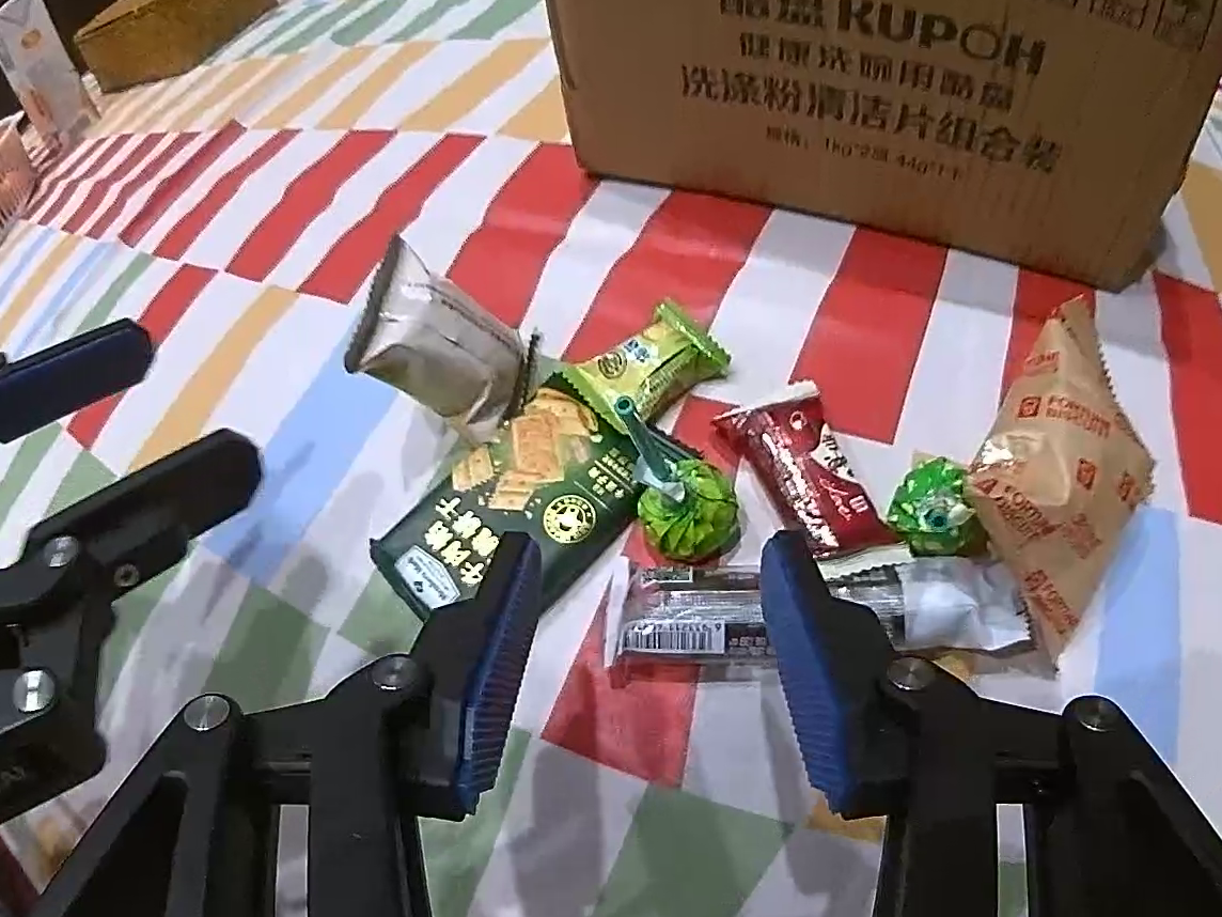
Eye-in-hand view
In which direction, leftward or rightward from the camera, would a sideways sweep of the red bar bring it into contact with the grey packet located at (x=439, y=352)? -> Leftward.
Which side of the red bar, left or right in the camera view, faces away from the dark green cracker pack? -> Right.
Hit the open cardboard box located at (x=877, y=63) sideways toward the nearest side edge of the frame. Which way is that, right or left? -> Right.
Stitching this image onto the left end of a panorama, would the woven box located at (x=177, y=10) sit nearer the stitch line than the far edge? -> No.
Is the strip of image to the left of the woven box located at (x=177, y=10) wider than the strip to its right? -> No.
